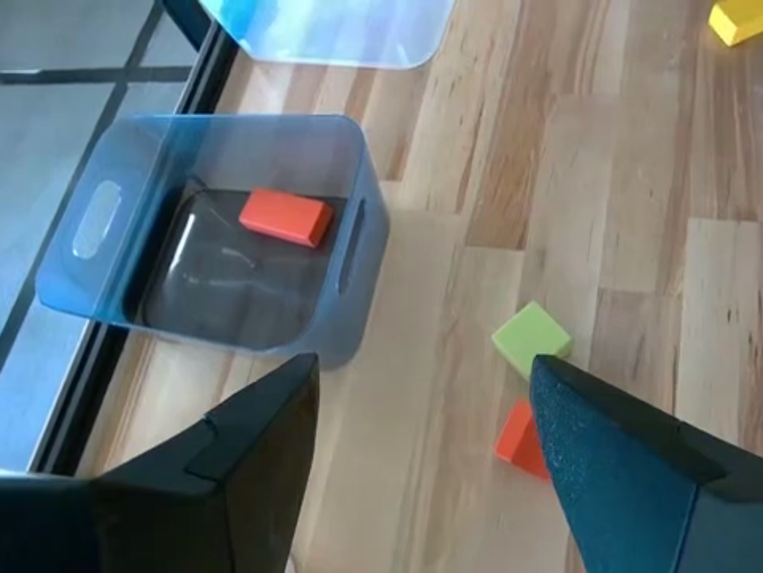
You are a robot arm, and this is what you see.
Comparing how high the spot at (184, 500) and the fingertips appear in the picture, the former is lower.
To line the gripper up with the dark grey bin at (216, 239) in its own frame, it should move 5.5 inches left and 1.6 inches down.
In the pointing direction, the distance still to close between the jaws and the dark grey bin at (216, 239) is 11.1 inches.
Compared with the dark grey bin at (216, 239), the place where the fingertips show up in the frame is lower.
